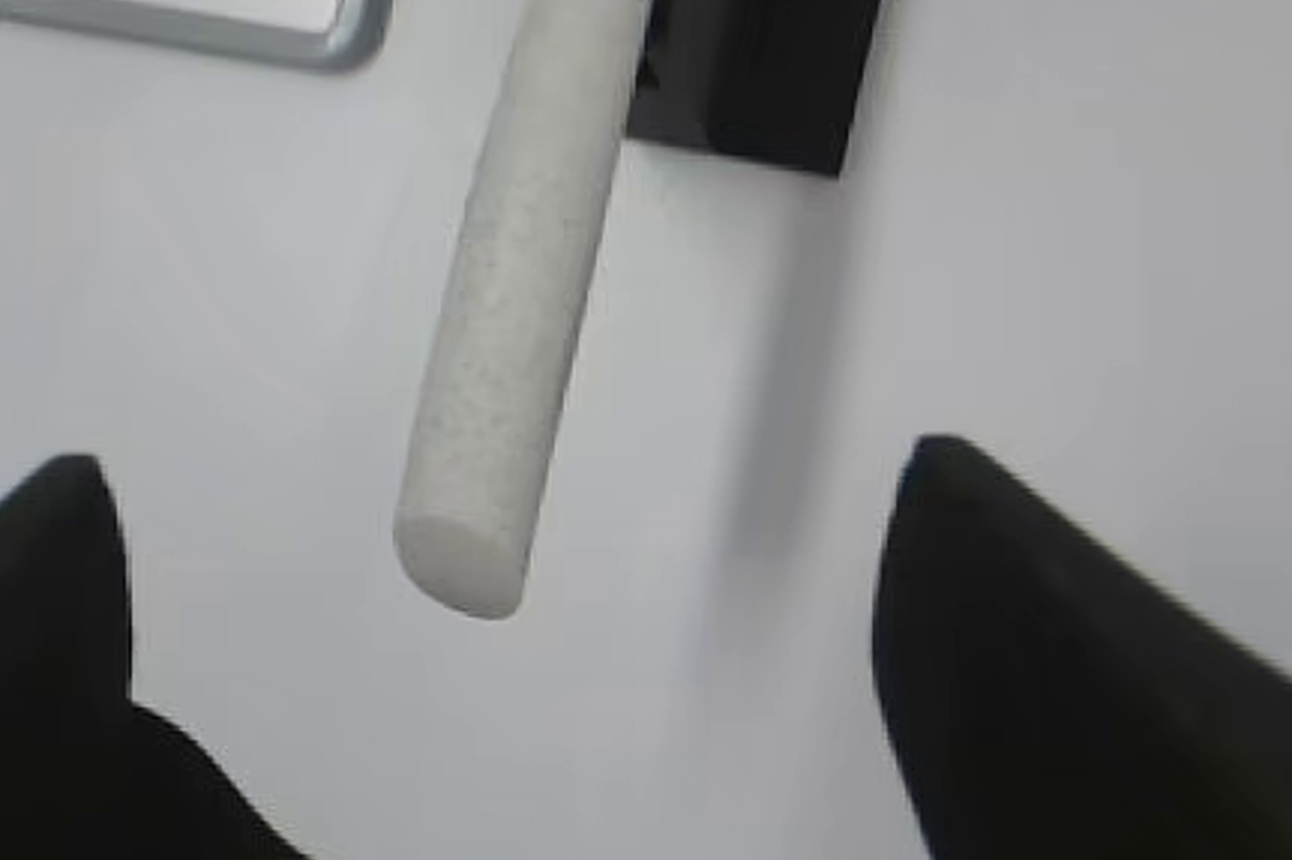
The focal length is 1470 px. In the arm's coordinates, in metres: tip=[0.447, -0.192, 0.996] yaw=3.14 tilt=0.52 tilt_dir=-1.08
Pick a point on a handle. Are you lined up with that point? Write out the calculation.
Handle: at (538, 202)
Going straight down, the gripper lands at: (744, 387)
Gap right in the image ≈ -0.015 m
Gap up in the image ≈ 0.035 m
Image right, in the arm's axes = (cos(yaw), sin(yaw)) = (cos(3.14), sin(3.14)) = (-1.000, 0.002)
Image up, in the arm's axes = (-sin(yaw), cos(yaw)) = (-0.002, -1.000)
Move = gap right × image right + gap up × image up = -0.015 × (-1.000, 0.002) + 0.035 × (-0.002, -1.000) = (0.015, -0.035) m
Goal = tip + move = (0.447, -0.192) + (0.015, -0.035) = (0.462, -0.227) m
Distance to move = √(0.015² + (-0.035)²) = 0.038 m
Lined up (within 0.02 m)? 0.038 ≥ 0.02, so no
